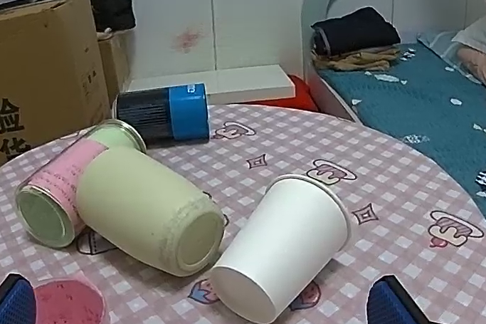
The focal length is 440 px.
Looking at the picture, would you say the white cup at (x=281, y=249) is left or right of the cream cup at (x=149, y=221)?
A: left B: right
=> B
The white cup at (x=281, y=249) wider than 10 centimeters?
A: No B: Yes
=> A
